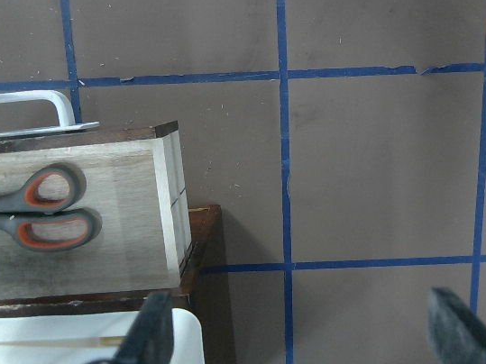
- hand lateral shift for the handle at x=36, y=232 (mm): left: 212
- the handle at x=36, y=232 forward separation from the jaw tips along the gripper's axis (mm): 195
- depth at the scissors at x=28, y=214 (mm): 359
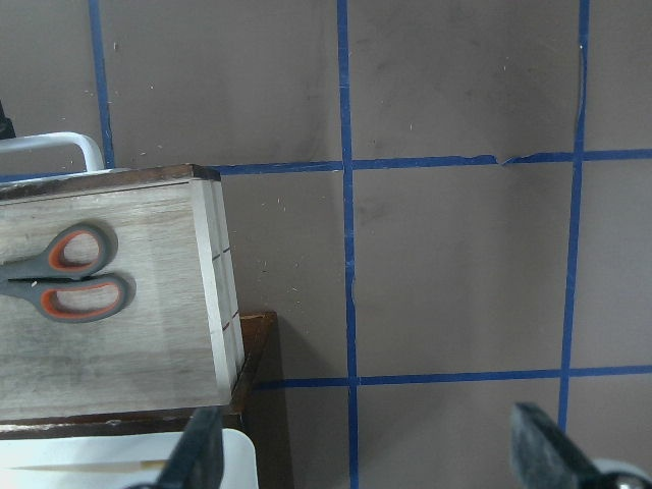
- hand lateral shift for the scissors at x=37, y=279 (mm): left: 246
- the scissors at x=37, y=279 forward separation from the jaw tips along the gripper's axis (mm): 216
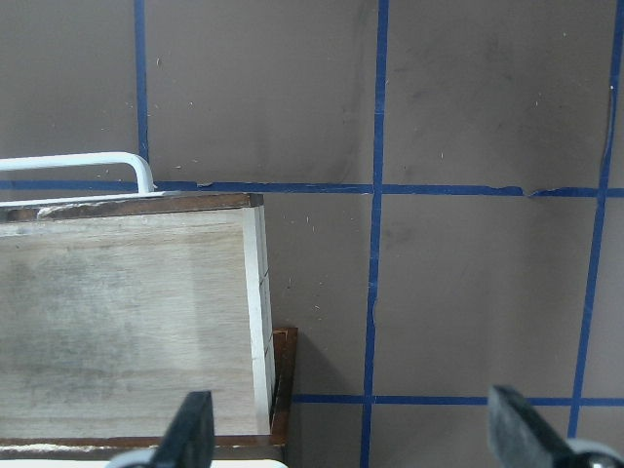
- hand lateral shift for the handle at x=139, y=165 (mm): left: 137
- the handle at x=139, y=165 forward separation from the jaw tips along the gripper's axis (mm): 170
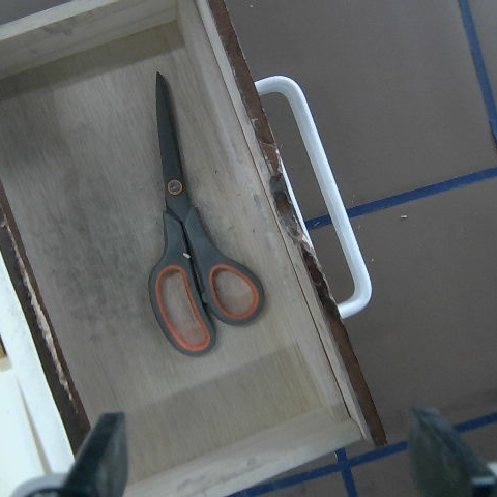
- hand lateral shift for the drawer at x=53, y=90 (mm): left: 134
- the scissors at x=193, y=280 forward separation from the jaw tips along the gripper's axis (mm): 175
